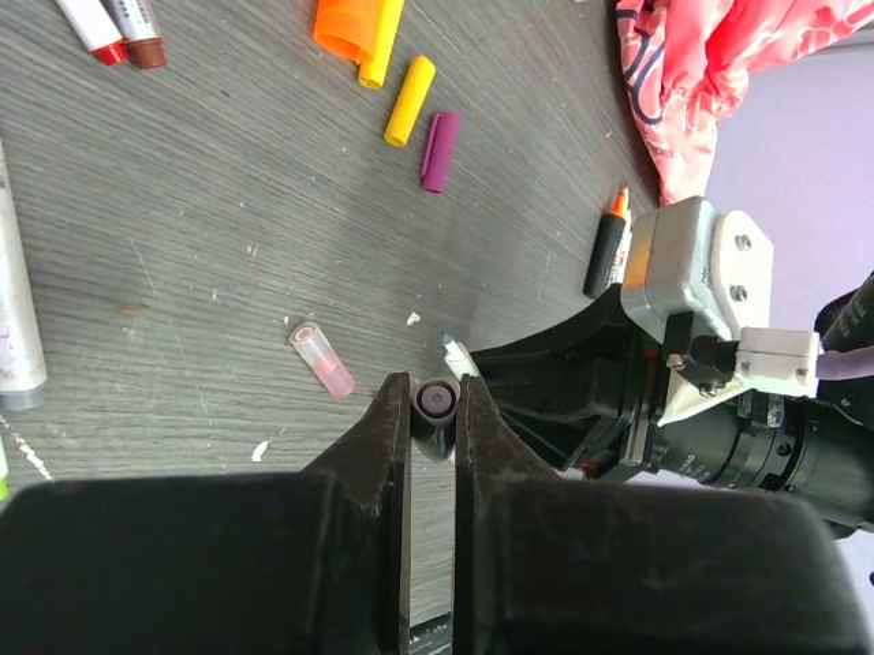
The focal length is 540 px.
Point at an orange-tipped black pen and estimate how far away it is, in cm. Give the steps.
Position in the image: (611, 225)
Edge pixels: (589, 297), (625, 184)
Span in the image = sqrt((625 - 589)**2 + (297 - 184)**2) = 119 px
Actual span ~ 10.9 cm
Depth = focal length * actual span / span in the image = 540 * 10.9 / 119 = 49.5 cm
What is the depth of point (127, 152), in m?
0.167
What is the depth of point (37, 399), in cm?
15.6
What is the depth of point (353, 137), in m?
0.236
